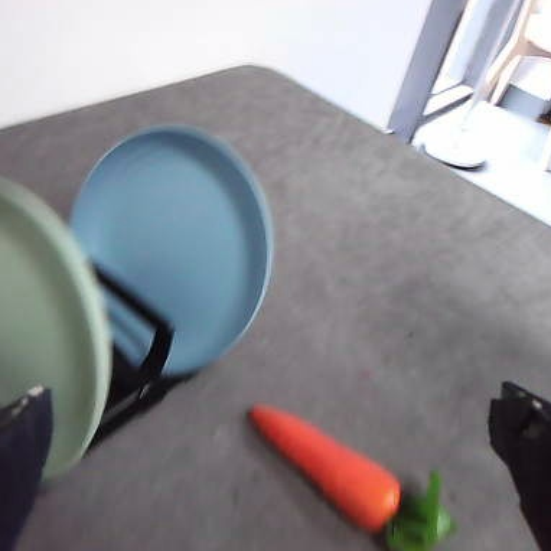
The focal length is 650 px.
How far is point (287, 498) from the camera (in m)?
0.501
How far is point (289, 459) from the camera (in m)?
0.527
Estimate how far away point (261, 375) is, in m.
0.592
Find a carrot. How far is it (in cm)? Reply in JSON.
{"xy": [354, 482], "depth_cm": 49.1}
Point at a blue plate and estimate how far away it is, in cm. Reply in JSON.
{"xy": [170, 217], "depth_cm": 56.3}
